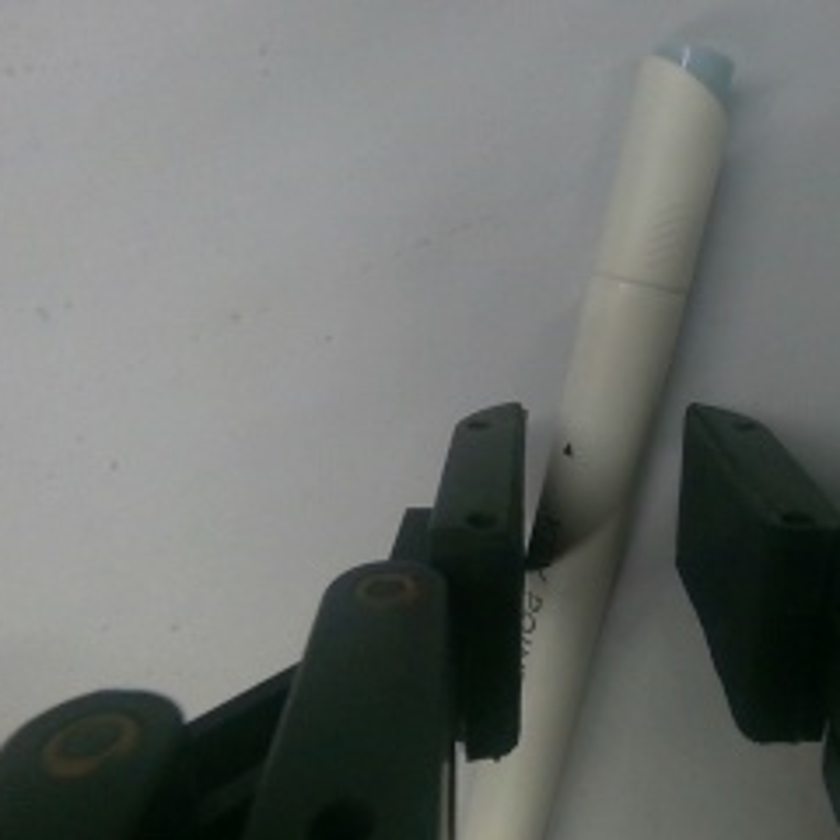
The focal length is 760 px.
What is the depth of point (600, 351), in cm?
9.7
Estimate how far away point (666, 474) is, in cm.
10.8
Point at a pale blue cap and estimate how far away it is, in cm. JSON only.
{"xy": [708, 64], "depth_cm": 9.2}
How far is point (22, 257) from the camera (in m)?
0.131
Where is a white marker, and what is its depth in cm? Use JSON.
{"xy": [677, 113], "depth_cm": 9.1}
